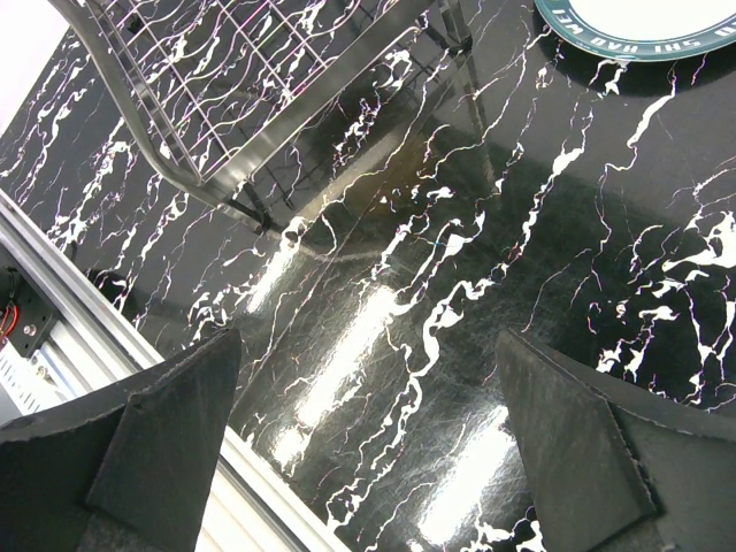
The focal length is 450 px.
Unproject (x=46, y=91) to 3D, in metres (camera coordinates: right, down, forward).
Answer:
(-0.472, -0.275, 0.645)

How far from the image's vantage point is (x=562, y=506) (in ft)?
0.326

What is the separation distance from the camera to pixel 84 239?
0.551m

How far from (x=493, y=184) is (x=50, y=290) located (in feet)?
1.773

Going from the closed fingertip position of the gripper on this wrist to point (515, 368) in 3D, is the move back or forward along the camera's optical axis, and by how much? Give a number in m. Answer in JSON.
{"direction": "back", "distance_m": 0.019}

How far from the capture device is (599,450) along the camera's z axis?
83 mm

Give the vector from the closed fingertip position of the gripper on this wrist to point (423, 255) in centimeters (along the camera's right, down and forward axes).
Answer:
(4.6, -4.1, 23.8)

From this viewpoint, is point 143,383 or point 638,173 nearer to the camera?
point 143,383

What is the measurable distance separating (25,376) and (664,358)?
2.168ft

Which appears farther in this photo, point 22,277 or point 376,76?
point 22,277

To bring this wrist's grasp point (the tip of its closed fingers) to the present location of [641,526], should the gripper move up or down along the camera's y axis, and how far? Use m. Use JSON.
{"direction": "down", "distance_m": 0.020}

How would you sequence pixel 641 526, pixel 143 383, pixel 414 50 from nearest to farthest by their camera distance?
pixel 641 526
pixel 143 383
pixel 414 50

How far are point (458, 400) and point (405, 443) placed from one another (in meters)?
0.055

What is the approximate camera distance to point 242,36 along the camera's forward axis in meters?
0.522

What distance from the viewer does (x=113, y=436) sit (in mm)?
76

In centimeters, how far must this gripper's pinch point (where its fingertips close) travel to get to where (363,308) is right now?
24.8

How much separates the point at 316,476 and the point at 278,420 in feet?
0.197

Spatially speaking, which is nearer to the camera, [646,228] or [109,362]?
[646,228]

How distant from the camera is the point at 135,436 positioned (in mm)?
83

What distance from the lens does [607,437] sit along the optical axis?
0.080 meters

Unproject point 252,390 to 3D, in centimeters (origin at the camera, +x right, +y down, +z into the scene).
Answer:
(-11.3, 10.3, 42.2)

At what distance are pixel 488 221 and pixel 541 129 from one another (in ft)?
0.290

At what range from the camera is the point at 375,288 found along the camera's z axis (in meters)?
0.397

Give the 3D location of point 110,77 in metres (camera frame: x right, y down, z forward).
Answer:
(-0.154, -0.120, 0.262)

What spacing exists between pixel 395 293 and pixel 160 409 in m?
0.304

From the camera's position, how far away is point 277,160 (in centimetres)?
46.5

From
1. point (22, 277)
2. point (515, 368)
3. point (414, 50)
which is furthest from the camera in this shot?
point (22, 277)
